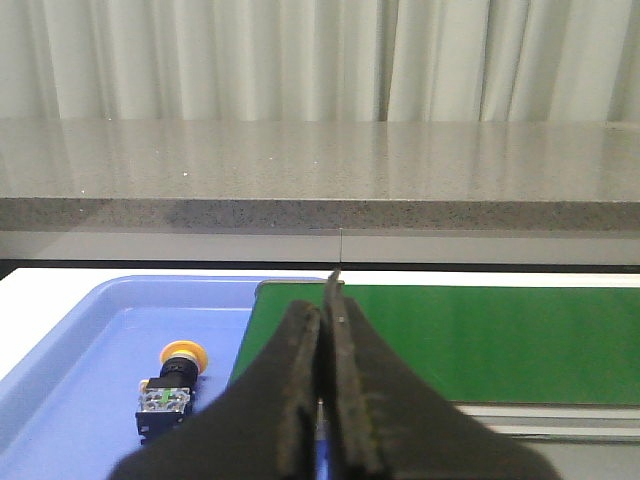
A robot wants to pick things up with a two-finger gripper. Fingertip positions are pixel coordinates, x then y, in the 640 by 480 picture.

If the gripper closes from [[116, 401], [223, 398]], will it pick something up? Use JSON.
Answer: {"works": true}

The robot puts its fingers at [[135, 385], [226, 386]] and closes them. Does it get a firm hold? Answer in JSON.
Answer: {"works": true}

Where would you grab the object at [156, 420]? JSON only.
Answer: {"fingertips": [[130, 400], [210, 399]]}

